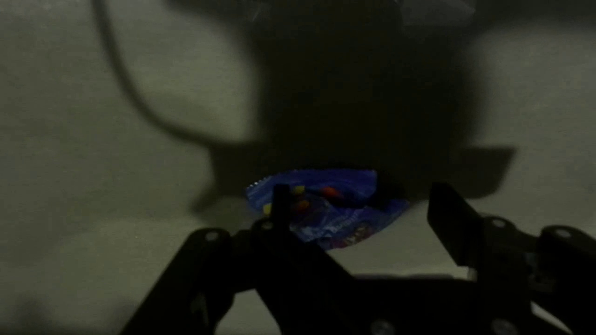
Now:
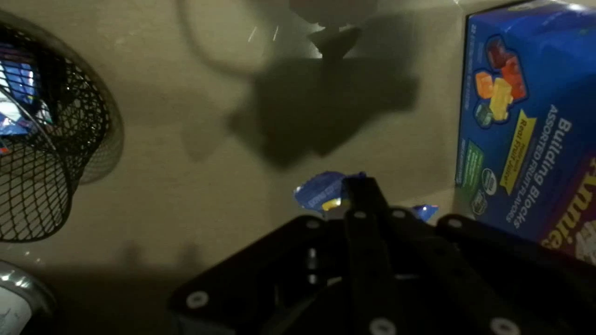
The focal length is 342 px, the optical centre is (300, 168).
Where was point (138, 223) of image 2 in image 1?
[31, 268]
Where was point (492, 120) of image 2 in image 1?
out of view
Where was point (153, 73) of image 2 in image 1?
out of view
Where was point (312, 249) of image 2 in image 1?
on the gripper
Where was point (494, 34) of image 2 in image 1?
out of view
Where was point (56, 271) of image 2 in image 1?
out of view
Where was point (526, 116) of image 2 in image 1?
out of view
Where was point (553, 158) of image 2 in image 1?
out of view
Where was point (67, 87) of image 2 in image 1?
out of view
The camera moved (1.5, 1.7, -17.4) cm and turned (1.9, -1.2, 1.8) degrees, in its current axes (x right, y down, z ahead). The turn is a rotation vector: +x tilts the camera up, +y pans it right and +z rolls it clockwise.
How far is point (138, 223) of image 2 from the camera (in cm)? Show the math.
Match in image 1: (31, 268)
Lens distortion: small
Without the rotation = (31, 268) rotated by (-1.9, 1.2, -1.8) degrees = (43, 287)
Parallax in x = 43 - 138 = -95 px
Pixels from centre = 43 - 300 = -257 px
Depth = (focal length × move right - pixels from centre × move ahead) / parallax = (342 × 1.5 - (-257) × (-17.4)) / (-95) = (513 - 4471.8) / (-95) = -3958.8 / (-95) = 41.7 cm
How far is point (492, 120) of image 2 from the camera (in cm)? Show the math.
Match in image 1: out of view, so can't triangulate
Depth by eye ≈ 26.9 cm
